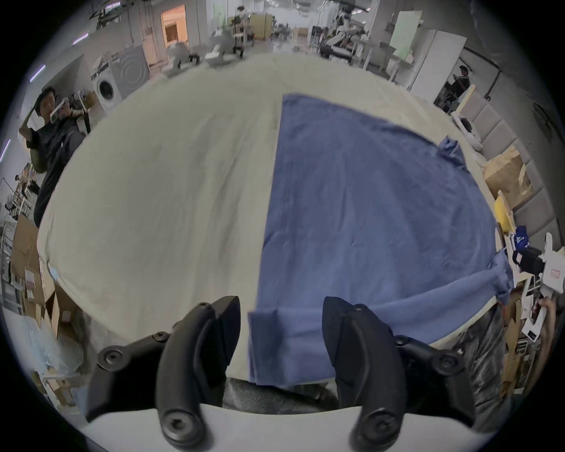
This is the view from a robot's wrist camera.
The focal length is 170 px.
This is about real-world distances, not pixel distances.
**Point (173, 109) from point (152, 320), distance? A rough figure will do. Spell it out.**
forty-one centimetres

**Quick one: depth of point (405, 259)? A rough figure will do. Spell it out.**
seventeen centimetres

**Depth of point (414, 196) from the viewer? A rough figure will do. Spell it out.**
twenty-one centimetres

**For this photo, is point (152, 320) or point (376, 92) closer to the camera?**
point (152, 320)

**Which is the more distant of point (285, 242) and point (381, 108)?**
point (381, 108)

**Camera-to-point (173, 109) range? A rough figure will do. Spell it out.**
twenty-six centimetres

